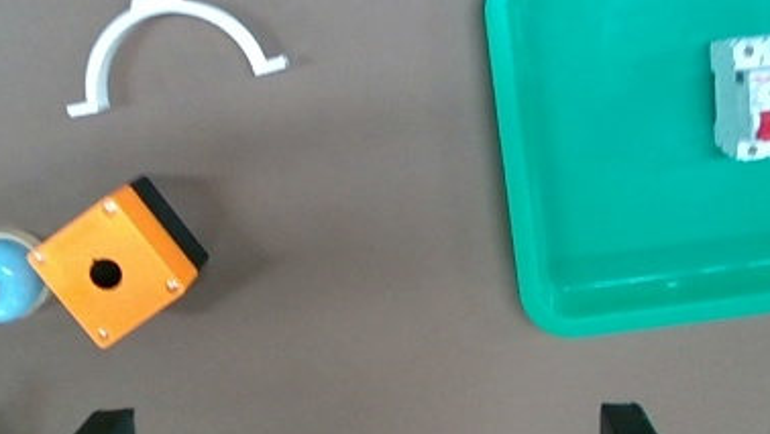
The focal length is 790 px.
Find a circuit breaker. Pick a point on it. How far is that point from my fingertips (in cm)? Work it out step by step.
Where the fingertips would meet: pixel (368, 420), depth: about 16.4 cm
Circuit breaker: pixel (762, 90), depth: about 47.9 cm
Ahead = object depth - fingertip depth = 47.9 - 16.4 = 31.5 cm
Right of the fingertips: about 22.0 cm
Down from the fingertips: about -8.6 cm
Straight-line distance = sqrt(ahead^2 + right^2 + down^2) = sqrt(31.5^2 + 22.0^2 + (-8.6)^2) = 39.4 cm
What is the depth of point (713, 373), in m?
0.581
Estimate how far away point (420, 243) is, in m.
0.564
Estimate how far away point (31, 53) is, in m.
0.540
